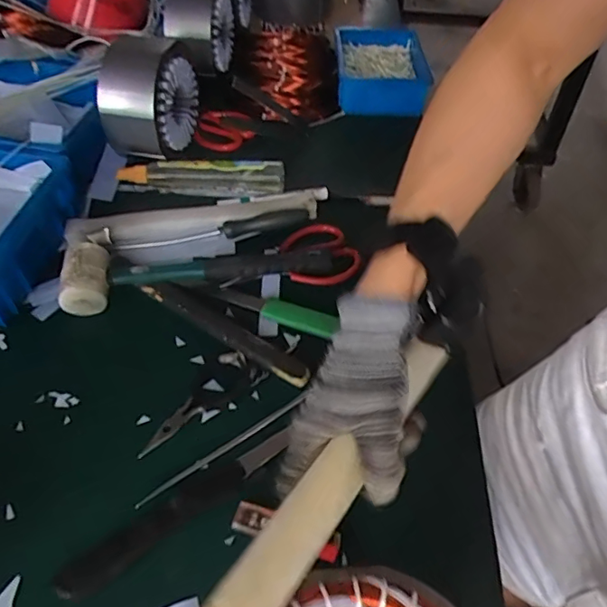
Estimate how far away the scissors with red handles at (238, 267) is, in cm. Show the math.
Edges: (114, 273), (357, 270)
Real size ≈ 28.0 cm
Size in the image = √((357 - 114)² + (273 - 270)²) = 243 px
Focal length ≈ 540 px
Depth = focal length × real size / size in the image = 540 × 28.0 / 243 = 62.2 cm
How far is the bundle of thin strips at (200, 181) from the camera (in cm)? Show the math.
Edges: (117, 179), (284, 179)
Real size ≈ 22.0 cm
Size in the image = 284 - 117 = 167 px
Depth = focal length × real size / size in the image = 540 × 22.0 / 167 = 71.1 cm
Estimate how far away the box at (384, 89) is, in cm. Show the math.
Edges: (338, 73), (432, 74)
Real size ≈ 16.2 cm
Size in the image = √((432 - 338)² + (74 - 73)²) = 94 px
Depth = focal length × real size / size in the image = 540 × 16.2 / 94 = 93.1 cm
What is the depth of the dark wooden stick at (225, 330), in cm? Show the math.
Edges: (156, 284), (308, 382)
Real size ≈ 18.7 cm
Size in the image = √((308 - 156)² + (382 - 284)²) = 181 px
Depth = focal length × real size / size in the image = 540 × 18.7 / 181 = 55.8 cm
